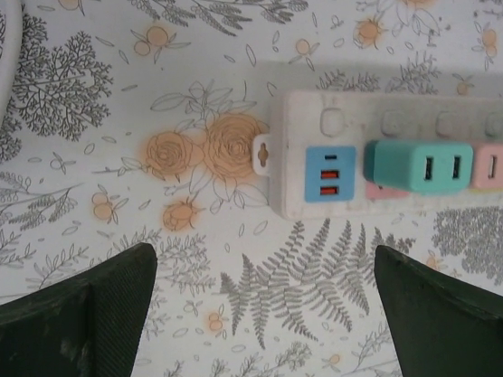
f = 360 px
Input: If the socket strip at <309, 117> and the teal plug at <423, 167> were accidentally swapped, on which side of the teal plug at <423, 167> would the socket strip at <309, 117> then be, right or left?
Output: right
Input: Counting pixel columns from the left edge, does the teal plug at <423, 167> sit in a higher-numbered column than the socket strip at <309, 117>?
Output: yes
